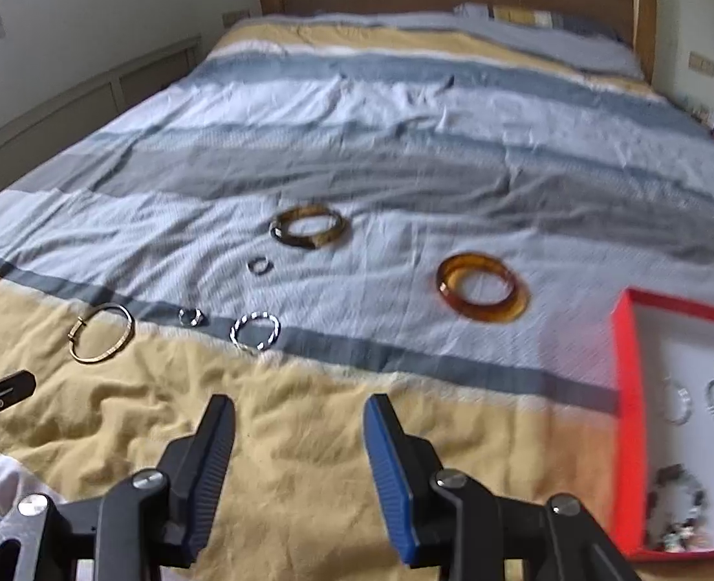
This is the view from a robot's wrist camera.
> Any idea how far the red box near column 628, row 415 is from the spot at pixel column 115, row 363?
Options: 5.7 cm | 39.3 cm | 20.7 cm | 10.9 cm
39.3 cm
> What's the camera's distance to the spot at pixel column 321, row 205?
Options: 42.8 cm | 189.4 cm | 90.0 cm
42.8 cm
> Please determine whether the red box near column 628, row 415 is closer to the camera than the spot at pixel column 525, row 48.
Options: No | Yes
Yes
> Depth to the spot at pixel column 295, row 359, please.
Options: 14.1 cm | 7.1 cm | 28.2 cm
28.2 cm
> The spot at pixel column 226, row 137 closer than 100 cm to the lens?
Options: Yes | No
Yes
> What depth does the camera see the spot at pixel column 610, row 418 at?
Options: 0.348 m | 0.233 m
0.233 m
